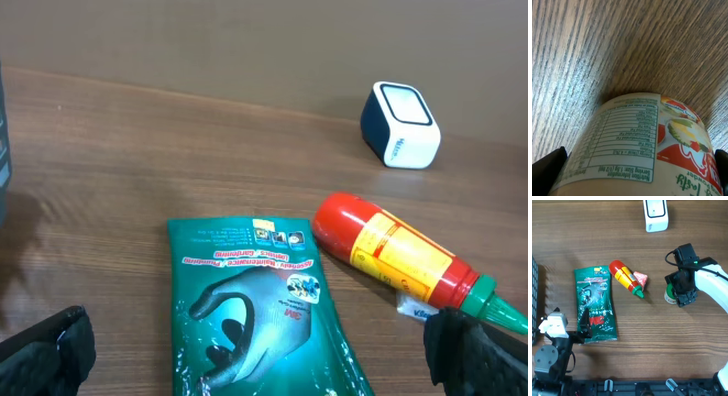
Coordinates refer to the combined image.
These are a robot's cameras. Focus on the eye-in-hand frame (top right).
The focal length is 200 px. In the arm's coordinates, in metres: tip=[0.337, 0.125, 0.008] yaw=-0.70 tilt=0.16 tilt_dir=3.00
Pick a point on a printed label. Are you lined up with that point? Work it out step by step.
Printed label: pixel (641, 138)
Spot straight below the gripper: (644, 130)
Offset right in the picture ≈ 0.003 m
Offset up in the picture ≈ 0.026 m (measured parallel to the ground, though from here the point appears below the landing spot)
Picture right, in the arm's axes = (cos(yaw), sin(yaw)) = (cos(-0.70), sin(-0.70)) = (0.765, -0.644)
Picture up, in the arm's axes = (-sin(yaw), cos(yaw)) = (0.644, 0.765)
Move = offset right × picture right + offset up × picture up = 0.003 × (0.765, -0.644) + 0.026 × (0.644, 0.765) = (0.019, 0.018) m
New position = tip + move = (0.337, 0.125) + (0.019, 0.018) = (0.356, 0.143) m
Length of the move = √(0.019² + 0.018²) = 0.026 m
Lined up (within 0.02 m)? 0.026 ≥ 0.02, so no
